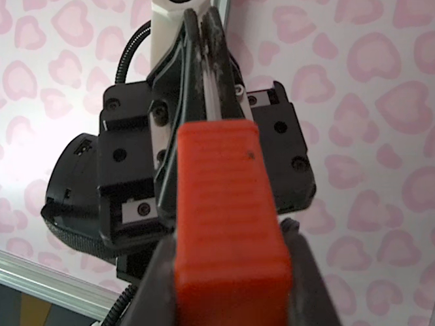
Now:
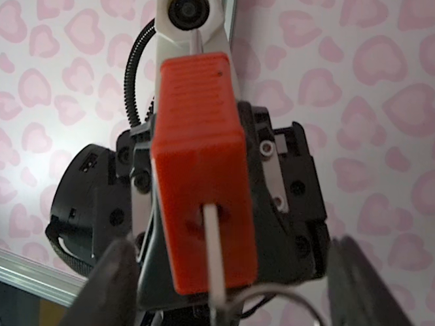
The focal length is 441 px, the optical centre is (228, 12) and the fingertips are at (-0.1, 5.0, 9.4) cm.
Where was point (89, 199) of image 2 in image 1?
[84, 186]
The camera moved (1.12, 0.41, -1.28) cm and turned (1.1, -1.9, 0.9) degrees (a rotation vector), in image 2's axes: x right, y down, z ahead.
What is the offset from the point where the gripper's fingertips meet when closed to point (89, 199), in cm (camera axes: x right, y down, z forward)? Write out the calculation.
Match in image 1: (84, 186)
Lens distortion: small
Without the rotation = (84, 186) rotated by (-1.1, 1.9, -0.9) degrees = (102, 196)
Shift in x = 102 − 89 = 13 px
Pixels from centre = 102 − 228 = -126 px
Depth = (focal length × move right − pixels from centre × move ahead) ÷ shift = (441 × 1.12 − (-126) × (-1.28)) ÷ 13 = (493.92 − 161.28) ÷ 13 = 332.64 ÷ 13 = 25.6 cm
Right of the camera ≈ -8.1 cm
Down from the camera ≈ 10.2 cm
From the fingertips = (right, down, depth) − fingertips = (-8.1, 10.2, 25.6) − (-0.1, 5.0, 9.4) = (-8.0, 5.2, 16.2) cm
Between the fingers? no
